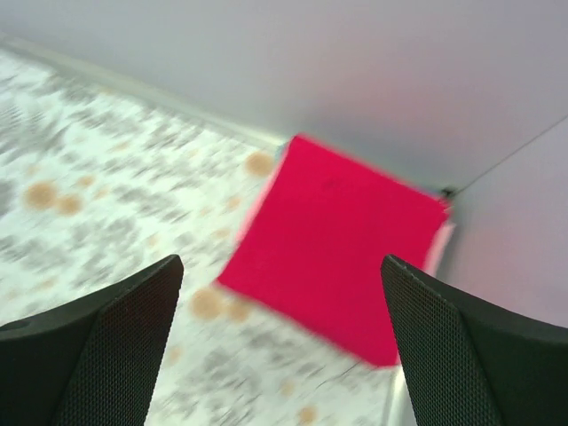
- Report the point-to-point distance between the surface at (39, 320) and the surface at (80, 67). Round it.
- 22 in.
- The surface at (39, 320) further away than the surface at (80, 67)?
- No.
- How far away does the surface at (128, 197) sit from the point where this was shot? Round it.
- 18 in.
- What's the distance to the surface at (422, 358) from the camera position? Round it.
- 4 in.
